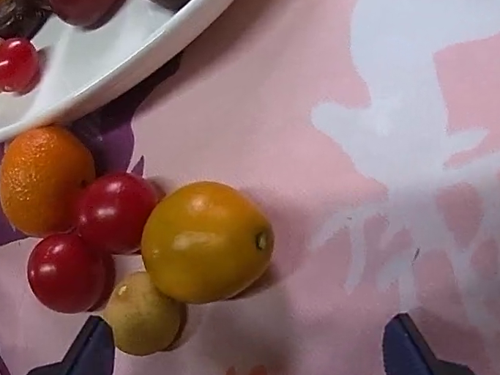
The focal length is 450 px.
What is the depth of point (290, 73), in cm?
16.9
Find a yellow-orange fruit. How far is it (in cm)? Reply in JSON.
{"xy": [205, 252], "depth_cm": 12.4}
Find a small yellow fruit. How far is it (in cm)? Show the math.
Position in the image: (143, 313)
Edges: (112, 293), (172, 347)
Size in the image = √((172 - 112)² + (347 - 293)²) = 81 px
True size ≈ 2.7 cm
Distance from the camera = focal length × true size / size in the image = 450 × 2.7 / 81 = 15.0 cm
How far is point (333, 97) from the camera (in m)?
0.158
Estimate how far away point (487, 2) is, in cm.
14.2
